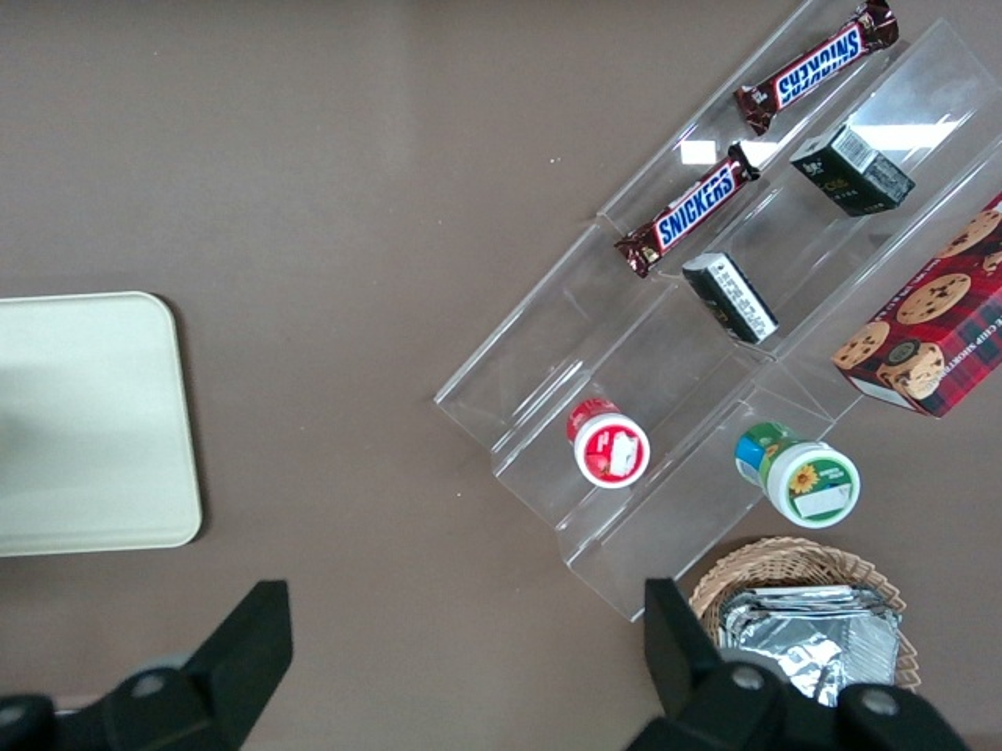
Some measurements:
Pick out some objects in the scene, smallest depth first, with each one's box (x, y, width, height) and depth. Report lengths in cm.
white green round container: [734, 422, 127, 107], 38.4 cm
white red round container: [567, 397, 83, 93], 40.1 cm
small black box: [791, 125, 123, 91], 43.6 cm
chocolate bar: [683, 253, 95, 91], 43.9 cm
chocolate bar: [615, 144, 144, 133], 49.5 cm
clear plastic organizer: [435, 0, 473, 449], 59.3 cm
clear plastic organizer: [437, 22, 565, 596], 59.6 cm
woven wicker basket: [690, 538, 231, 154], 61.3 cm

